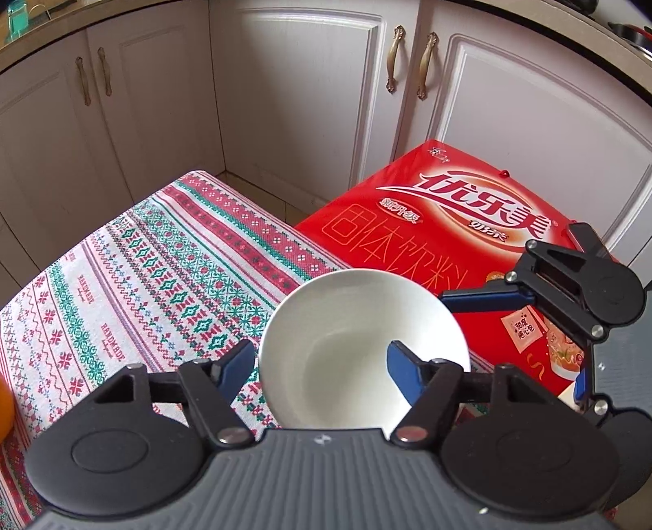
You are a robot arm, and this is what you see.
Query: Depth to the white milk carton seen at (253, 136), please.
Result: not found
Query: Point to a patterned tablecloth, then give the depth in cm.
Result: (135, 285), 22.6 centimeters
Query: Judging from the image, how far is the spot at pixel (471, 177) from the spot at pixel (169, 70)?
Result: about 83.4 centimeters
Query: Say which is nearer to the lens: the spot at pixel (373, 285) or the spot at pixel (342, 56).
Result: the spot at pixel (373, 285)
